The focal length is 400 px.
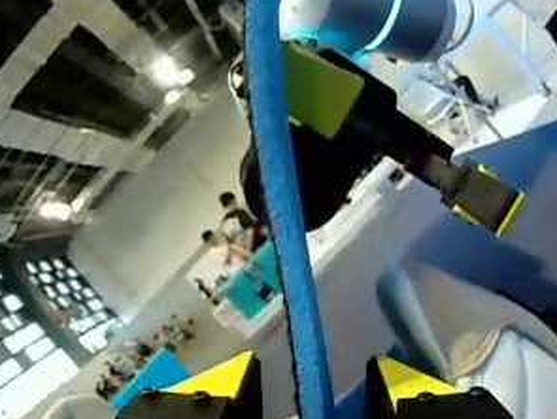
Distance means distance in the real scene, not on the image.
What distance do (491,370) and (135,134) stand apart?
745.6 cm

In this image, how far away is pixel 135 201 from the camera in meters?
6.873

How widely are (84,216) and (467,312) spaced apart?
25.978 feet

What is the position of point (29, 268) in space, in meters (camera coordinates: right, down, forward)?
(-4.689, 1.109, 6.388)

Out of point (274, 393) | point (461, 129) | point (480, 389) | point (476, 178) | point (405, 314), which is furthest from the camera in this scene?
point (461, 129)

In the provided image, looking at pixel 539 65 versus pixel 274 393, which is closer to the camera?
pixel 274 393

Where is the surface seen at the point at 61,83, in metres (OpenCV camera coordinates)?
(-3.236, -1.811, 5.071)

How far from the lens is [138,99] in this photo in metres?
6.599

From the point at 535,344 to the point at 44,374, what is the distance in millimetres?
7250

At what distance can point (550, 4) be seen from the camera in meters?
0.953

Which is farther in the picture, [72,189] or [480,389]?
[72,189]

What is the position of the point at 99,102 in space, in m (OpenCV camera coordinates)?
(-3.002, -1.738, 6.004)

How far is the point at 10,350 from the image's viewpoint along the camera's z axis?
5.270 m

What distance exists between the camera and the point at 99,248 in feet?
22.920

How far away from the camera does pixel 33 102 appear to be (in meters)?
4.805

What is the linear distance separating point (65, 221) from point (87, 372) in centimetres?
291.0

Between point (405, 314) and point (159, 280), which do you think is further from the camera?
point (159, 280)

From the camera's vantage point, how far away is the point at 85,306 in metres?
6.703

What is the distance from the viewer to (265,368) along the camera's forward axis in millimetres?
603

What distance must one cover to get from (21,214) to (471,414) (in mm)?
7910

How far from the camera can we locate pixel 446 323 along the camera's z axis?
0.096 m

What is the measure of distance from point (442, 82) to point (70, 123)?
5.347 metres

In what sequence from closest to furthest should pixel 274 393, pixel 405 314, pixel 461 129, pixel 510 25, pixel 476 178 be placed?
pixel 405 314, pixel 476 178, pixel 274 393, pixel 510 25, pixel 461 129
